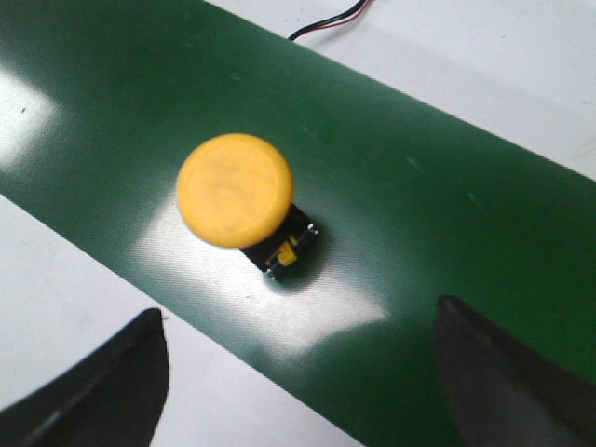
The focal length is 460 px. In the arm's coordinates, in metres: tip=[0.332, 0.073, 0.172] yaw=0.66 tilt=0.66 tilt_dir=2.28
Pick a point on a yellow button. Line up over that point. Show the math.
Yellow button: at (234, 191)
Going straight down, the gripper lands at: (314, 346)
Offset right in the image: about -0.021 m
Offset up in the image: about 0.044 m
Image right, in the arm's axes = (cos(yaw), sin(yaw)) = (cos(0.66), sin(0.66)) = (0.790, 0.613)
Image up, in the arm's axes = (-sin(yaw), cos(yaw)) = (-0.613, 0.790)
Move = offset right * image right + offset up * image up = -0.021 * (0.790, 0.613) + 0.044 * (-0.613, 0.790) = (-0.044, 0.022) m
Goal = tip + move = (0.332, 0.073) + (-0.044, 0.022) = (0.288, 0.095) m
Length of the move = sqrt((-0.044)^2 + 0.022^2) = 0.049 m
Lined up to begin with (within 0.02 m)? 0.049 >= 0.02, so no
